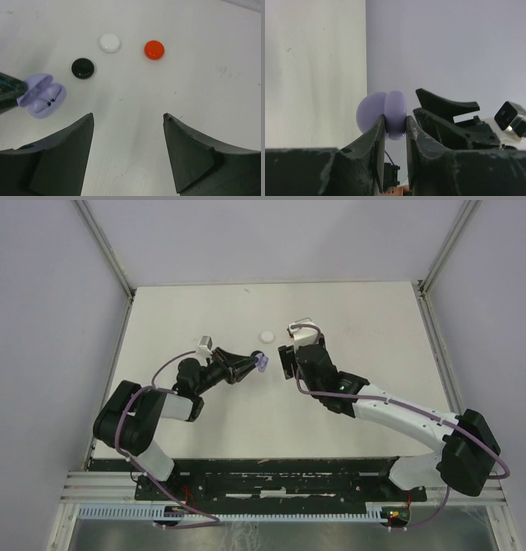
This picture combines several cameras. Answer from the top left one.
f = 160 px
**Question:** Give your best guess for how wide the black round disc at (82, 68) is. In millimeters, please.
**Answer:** 49 mm

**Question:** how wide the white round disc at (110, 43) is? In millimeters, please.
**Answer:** 51 mm

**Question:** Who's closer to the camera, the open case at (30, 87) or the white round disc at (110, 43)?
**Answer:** the open case

